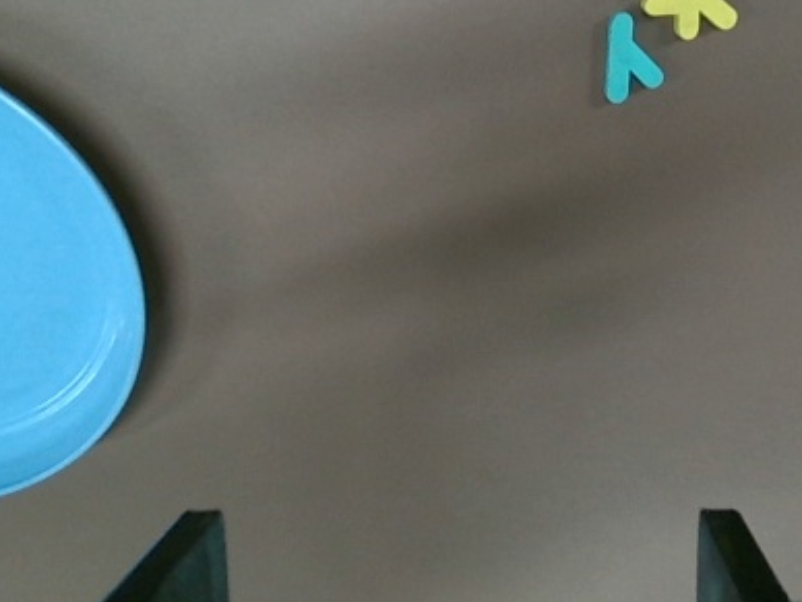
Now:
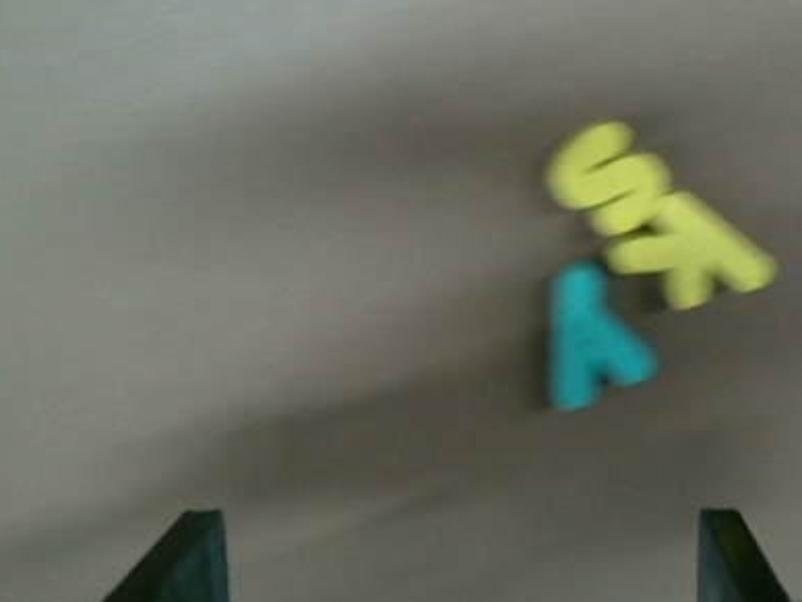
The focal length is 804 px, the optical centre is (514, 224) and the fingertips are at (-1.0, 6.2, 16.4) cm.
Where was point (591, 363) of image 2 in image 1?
[629, 71]
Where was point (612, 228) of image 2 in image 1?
out of view
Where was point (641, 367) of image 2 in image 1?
[659, 75]
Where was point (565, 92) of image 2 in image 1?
out of view
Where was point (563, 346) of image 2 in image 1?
[613, 61]
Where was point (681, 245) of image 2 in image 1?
out of view
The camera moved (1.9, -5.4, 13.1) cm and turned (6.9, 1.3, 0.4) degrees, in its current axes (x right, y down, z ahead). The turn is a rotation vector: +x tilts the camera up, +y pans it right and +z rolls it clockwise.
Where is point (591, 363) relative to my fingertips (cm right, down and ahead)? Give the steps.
Match in image 1: (629, 71)
Lens distortion: small
Without the rotation = (629, 71) rotated by (-6.9, -1.3, -0.4) degrees = (608, 169)
Disparity in y = 169 - 363 = -194 px
Pixels from centre = 169 - 224 = -55 px
Depth = (focal length * move down - pixels from centre * move ahead) / disparity = (804 * (-5.4) - (-55) * 13.1) / (-194) = (-4341.6 - (-720.5)) / (-194) = -3621.1 / (-194) = 18.7 cm
Right of the camera = (x - centre x) * depth / focal length = (591 - 514) * 18.7 / 804 = 1.8 cm
Down from the camera = (y - centre y) * depth / focal length = (363 - 224) * 18.7 / 804 = 3.2 cm
From the fingertips = (right, down, depth) - fingertips = (1.8, 3.2, 18.7) - (-1.0, 6.2, 16.4) = (2.8, -3.0, 2.3) cm
Between the fingers? no
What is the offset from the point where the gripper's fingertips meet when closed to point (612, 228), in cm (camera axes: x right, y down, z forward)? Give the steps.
Match in image 1: out of view, so can't triangulate
Depth ≈ 18.2 cm
Right of the camera = (x - centre x) * depth / focal length = (612 - 514) * 18.2 / 804 = 2.2 cm
Down from the camera = (y - centre y) * depth / focal length = (228 - 224) * 18.2 / 804 = 0.1 cm
From the fingertips = (right, down, depth) - fingertips = (2.2, 0.1, 18.2) - (-1.0, 6.2, 16.4) = (3.2, -6.1, 1.8) cm
Between the fingers? no
